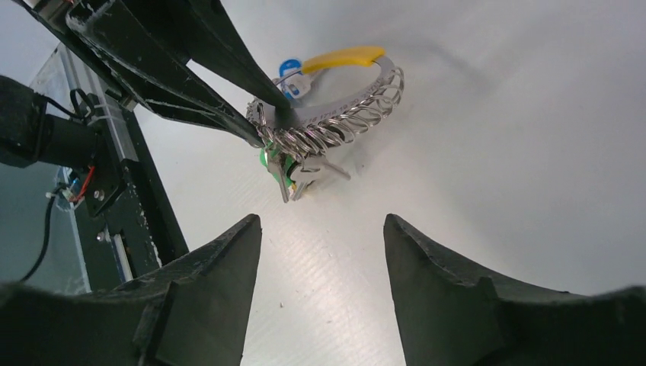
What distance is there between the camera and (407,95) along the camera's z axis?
265 millimetres

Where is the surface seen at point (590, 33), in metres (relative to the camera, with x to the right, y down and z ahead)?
(0.175, -0.099, 0.214)

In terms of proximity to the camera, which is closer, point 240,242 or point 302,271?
point 240,242

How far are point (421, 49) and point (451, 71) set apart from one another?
0.03 metres

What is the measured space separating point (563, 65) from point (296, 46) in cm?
23.0

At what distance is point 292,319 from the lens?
27.2 centimetres

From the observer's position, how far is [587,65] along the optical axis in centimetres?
21.1

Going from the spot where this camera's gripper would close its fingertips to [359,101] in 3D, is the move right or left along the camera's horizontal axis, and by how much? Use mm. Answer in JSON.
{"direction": "right", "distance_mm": 21}

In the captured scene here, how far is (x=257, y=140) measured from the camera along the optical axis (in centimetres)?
22.0

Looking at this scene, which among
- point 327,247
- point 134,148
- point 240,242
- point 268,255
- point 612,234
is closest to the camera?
point 240,242

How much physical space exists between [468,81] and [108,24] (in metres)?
0.23

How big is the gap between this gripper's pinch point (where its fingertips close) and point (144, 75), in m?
0.12

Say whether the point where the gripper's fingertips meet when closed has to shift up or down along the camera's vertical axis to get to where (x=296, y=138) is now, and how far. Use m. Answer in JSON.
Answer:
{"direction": "up", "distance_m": 0.045}

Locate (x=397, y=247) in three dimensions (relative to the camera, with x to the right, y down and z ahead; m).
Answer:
(0.026, 0.024, 0.121)

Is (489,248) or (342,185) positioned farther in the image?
(342,185)

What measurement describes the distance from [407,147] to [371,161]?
0.03m

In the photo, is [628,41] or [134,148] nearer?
[628,41]

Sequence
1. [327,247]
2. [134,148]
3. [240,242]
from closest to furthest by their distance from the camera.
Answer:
[240,242]
[327,247]
[134,148]

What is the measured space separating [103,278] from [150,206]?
10.3cm

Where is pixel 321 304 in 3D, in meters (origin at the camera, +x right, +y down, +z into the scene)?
(-0.004, 0.097, 0.262)

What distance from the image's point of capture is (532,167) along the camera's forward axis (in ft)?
0.70

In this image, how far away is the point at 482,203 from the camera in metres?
0.22

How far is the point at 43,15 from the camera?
5.37 inches

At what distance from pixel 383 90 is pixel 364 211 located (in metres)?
0.11

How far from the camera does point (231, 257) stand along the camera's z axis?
99 millimetres

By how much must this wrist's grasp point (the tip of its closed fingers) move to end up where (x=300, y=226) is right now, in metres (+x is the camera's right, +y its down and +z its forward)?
(-0.020, 0.021, 0.137)

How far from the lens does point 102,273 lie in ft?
1.30
